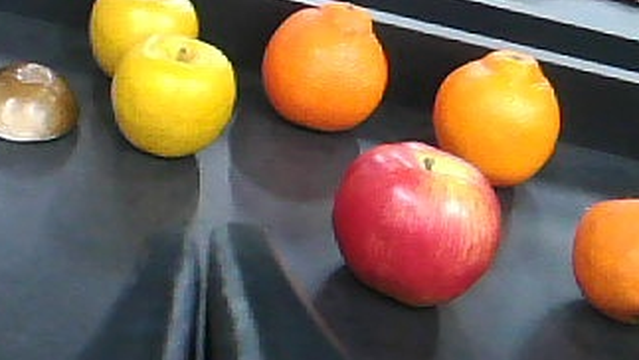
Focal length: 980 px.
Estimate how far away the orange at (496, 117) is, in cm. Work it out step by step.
Real span ≈ 9.5 cm
Endpoints: (469, 62), (527, 179)
Span in pixels = √((527 − 469)² + (179 − 62)²) = 131 px
Distance = focal length × real span ÷ span in pixels = 980 × 9.5 ÷ 131 = 71.1 cm
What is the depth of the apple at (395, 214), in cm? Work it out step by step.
Real span ≈ 9.4 cm
Endpoints: (337, 188), (494, 258)
Span in pixels = √((494 − 337)² + (258 − 188)²) = 172 px
Distance = focal length × real span ÷ span in pixels = 980 × 9.4 ÷ 172 = 53.6 cm
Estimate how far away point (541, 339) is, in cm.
58.1
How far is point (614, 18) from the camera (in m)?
1.211
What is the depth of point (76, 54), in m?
0.761
